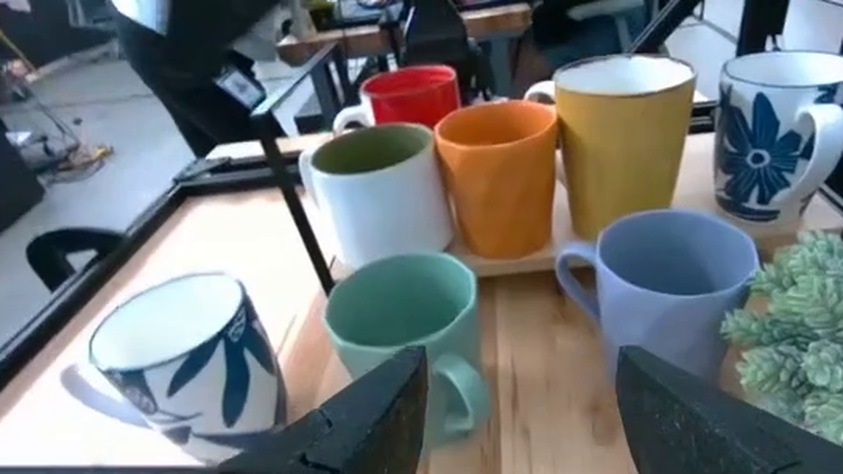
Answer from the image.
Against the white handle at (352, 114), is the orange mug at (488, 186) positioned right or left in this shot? right
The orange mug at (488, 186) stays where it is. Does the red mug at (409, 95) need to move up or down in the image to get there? down
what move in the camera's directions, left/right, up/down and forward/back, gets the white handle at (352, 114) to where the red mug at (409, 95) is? 5.0cm right / 1.6cm up / 0.2cm back
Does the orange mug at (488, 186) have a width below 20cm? yes
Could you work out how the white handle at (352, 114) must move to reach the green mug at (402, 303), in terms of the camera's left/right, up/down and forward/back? 6.3cm right / 16.2cm down / 11.4cm back
